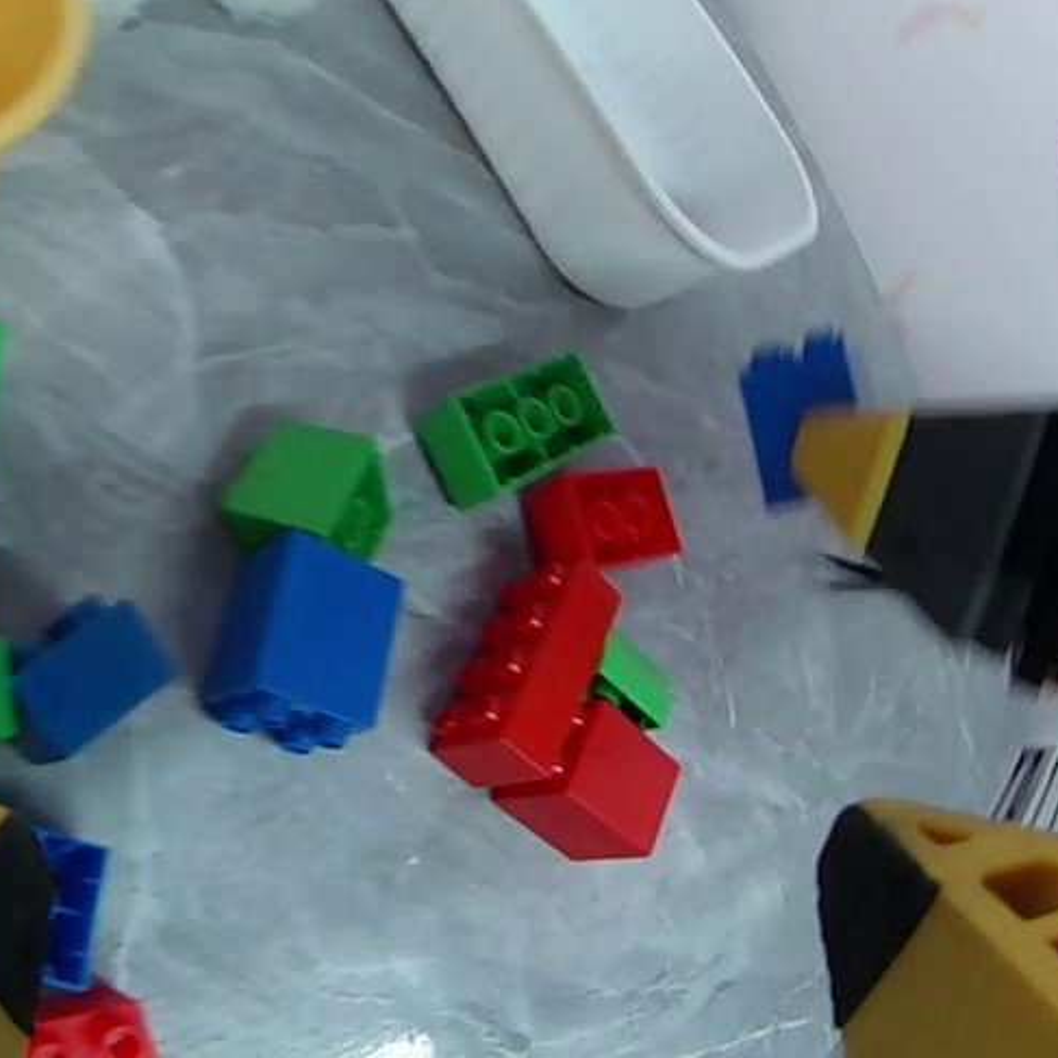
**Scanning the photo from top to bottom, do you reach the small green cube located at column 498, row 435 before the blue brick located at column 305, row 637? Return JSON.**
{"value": "yes"}

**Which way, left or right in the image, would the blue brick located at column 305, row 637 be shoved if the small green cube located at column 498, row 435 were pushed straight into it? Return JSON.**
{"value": "left"}

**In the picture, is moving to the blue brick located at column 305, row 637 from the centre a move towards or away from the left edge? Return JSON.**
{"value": "towards"}

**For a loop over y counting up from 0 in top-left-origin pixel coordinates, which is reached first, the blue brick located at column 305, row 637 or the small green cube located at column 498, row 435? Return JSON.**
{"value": "the small green cube"}

